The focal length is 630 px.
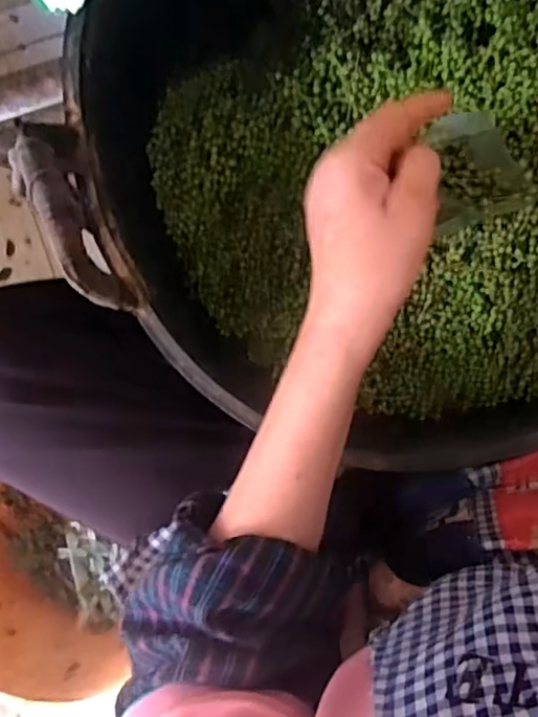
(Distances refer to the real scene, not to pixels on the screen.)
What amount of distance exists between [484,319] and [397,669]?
0.972 feet

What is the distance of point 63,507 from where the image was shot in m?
0.483

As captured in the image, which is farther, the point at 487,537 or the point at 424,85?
the point at 424,85

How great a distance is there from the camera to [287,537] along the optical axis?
0.316 meters

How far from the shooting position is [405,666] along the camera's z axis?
248 mm

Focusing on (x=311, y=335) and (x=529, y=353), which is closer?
(x=311, y=335)

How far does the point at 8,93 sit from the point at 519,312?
1.797 ft

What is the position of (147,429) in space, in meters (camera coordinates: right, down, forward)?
(-0.110, 0.071, 0.624)

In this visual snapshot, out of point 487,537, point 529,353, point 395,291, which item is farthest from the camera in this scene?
point 529,353

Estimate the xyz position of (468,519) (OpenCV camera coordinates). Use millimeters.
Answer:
(126, 102, 374)

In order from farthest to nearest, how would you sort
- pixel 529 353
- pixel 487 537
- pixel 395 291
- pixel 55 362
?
1. pixel 55 362
2. pixel 529 353
3. pixel 487 537
4. pixel 395 291

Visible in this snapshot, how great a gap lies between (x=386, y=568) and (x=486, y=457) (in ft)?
0.335

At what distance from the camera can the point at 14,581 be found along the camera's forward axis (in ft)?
3.176

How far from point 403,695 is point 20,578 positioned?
2.845 feet

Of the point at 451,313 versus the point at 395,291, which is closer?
the point at 395,291

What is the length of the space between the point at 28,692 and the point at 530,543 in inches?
31.06

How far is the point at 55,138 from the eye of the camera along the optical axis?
44.2 centimetres

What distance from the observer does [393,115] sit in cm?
31.0

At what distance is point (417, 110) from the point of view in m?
0.317

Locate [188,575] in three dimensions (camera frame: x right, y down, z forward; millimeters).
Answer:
(-36, 105, 306)

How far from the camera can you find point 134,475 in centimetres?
61.7

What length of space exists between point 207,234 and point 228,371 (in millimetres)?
120

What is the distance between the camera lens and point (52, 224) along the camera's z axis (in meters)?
0.399
